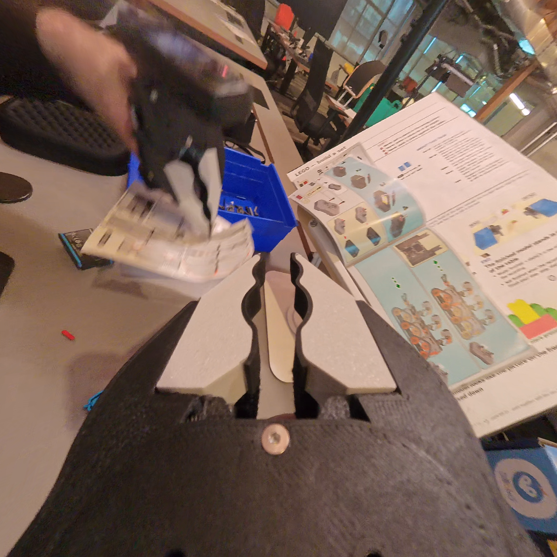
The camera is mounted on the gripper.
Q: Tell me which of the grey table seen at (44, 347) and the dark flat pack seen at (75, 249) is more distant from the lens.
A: the dark flat pack
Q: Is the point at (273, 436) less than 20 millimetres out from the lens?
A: no
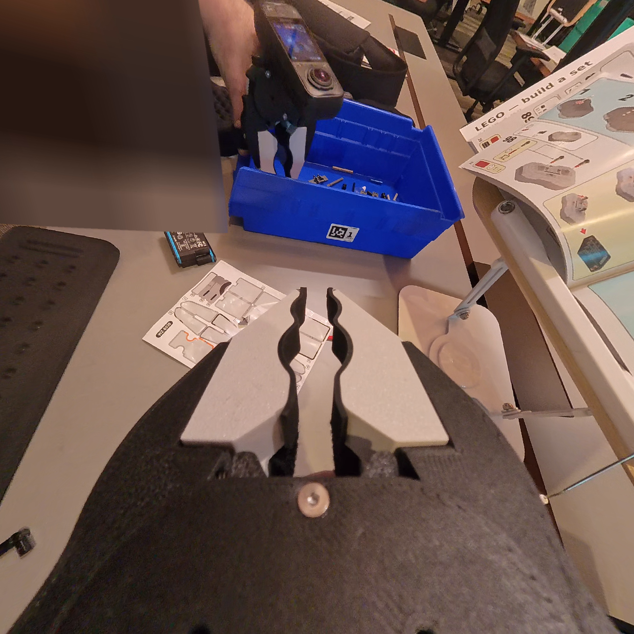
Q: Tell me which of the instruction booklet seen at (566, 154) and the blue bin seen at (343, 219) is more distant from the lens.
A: the blue bin
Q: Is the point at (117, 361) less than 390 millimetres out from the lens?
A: yes
